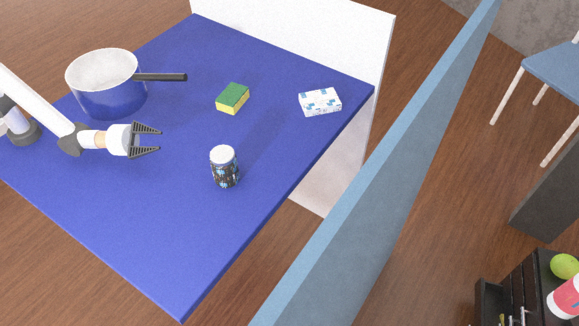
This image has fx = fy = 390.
Is the box located at <320, 101> in excess of 2 meters from the lens?
Options: No | Yes
Answer: No
Depth to pixel <360, 124>, please.
Options: 1.40 meters | 8.27 meters | 4.57 meters | 2.53 meters
Answer: 1.40 meters
ok so the pot located at <108, 75> and the jar located at <224, 166>, which one is further away from the camera in this shot
Options: the jar | the pot
Answer: the pot
Which is farther away in this picture, pixel <174, 262> or the sponge located at <232, 98>?
Options: pixel <174, 262> | the sponge located at <232, 98>
Answer: the sponge located at <232, 98>
